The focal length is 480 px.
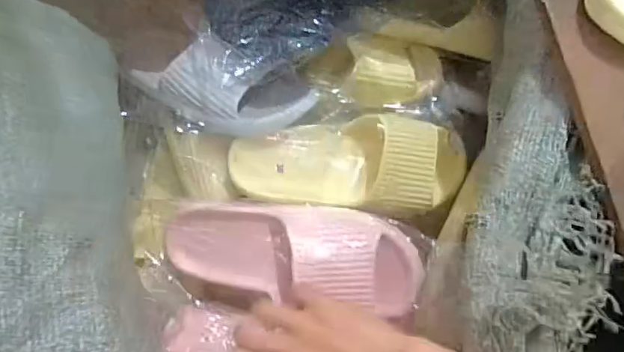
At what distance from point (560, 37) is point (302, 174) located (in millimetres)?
262

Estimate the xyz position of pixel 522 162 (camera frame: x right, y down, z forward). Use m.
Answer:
(0.159, -0.010, 0.362)

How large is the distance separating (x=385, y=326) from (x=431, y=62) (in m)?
0.34

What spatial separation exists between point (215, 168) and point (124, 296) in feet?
0.57

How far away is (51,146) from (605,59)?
1.378 feet

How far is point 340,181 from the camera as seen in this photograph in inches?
19.56

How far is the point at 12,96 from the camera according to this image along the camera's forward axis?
357 millimetres

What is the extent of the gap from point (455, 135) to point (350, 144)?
0.389 ft

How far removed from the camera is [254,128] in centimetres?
49.6

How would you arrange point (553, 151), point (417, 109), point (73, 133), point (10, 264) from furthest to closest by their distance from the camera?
point (417, 109), point (73, 133), point (553, 151), point (10, 264)

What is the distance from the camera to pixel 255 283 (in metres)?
0.48

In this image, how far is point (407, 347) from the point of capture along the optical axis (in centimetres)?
28.7

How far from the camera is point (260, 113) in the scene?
493mm

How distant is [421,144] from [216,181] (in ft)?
0.73

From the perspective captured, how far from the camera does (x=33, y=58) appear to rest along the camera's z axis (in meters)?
0.41

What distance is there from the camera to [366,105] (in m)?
0.49

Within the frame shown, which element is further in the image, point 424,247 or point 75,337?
point 424,247

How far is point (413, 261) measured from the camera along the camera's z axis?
464 millimetres

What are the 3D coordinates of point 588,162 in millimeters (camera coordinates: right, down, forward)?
(202, -10, 351)

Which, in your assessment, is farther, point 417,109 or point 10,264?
point 417,109

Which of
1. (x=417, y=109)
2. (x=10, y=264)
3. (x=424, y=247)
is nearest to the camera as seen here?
(x=10, y=264)

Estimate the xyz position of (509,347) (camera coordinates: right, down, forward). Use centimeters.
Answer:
(12.8, 11.1, 31.1)

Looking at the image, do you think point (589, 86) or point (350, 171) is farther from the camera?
point (350, 171)
